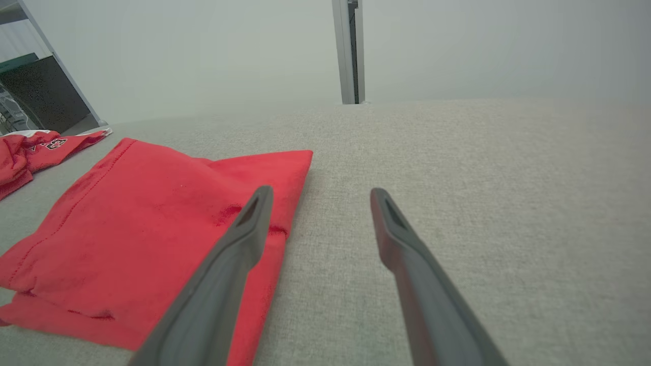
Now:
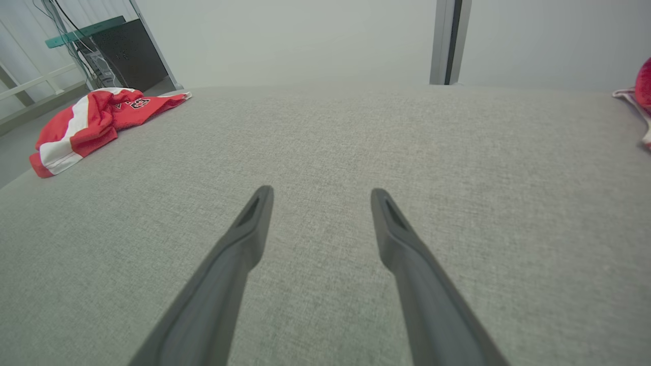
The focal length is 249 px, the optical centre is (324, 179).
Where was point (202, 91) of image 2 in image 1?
[123, 126]
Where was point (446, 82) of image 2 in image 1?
[356, 101]
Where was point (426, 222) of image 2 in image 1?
[303, 209]
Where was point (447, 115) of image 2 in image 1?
[333, 128]
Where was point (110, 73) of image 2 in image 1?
[21, 115]
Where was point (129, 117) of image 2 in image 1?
[45, 158]
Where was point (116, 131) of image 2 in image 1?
[31, 173]
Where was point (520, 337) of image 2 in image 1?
[355, 274]
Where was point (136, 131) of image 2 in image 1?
[53, 171]
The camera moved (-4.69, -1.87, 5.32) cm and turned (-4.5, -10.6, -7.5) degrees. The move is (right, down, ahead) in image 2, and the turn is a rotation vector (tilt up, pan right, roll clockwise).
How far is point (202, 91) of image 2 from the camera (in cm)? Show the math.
In image 1: (123, 126)
Lens distortion: small
Without the rotation = (123, 126) rotated by (4.5, 10.6, 7.5) degrees = (195, 92)
Shift in x = 195 - 202 = -7 px, too small to triangulate
Depth ≈ 48.9 cm
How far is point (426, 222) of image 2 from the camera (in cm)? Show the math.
In image 1: (303, 209)
Lens distortion: small
Without the rotation = (303, 209) rotated by (4.5, 10.6, 7.5) degrees = (347, 189)
Shift in x = 347 - 426 = -79 px
Pixels from centre = 347 - 324 = 23 px
Depth = (focal length · move right - pixels from centre · move ahead) / shift = (249 · (-4.69) - 23 · 5.32) / (-79) = (-1167.81 - 122.36) / (-79) = -1290.17 / (-79) = 16.3 cm
